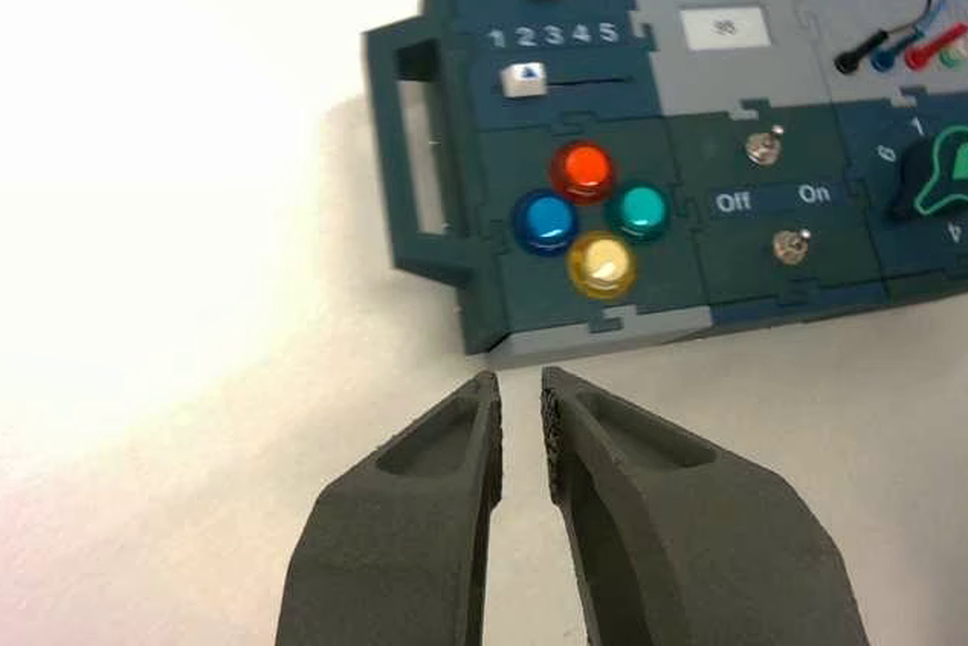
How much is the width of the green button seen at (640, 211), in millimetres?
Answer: 24
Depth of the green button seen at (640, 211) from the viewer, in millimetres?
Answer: 315
